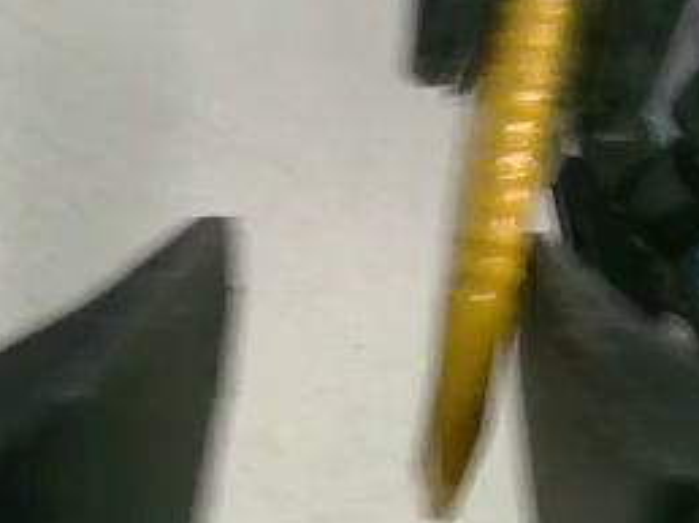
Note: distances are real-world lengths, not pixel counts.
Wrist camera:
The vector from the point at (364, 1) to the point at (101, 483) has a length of 59.4cm.
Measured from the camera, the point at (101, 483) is 9.5cm away.
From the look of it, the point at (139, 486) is 10.8cm from the camera.
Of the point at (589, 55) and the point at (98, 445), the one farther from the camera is the point at (589, 55).
